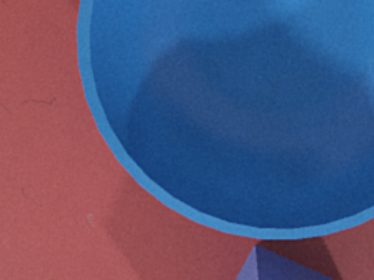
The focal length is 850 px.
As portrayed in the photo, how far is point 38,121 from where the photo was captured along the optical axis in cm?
24.2

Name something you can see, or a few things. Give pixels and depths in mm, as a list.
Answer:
- bowl (286,42): 228 mm

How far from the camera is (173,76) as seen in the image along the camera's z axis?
0.229 m

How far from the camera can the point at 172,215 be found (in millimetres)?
249

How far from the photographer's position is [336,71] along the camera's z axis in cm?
23.0

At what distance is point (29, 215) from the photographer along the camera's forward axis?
251 millimetres

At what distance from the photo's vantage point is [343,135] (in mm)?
231
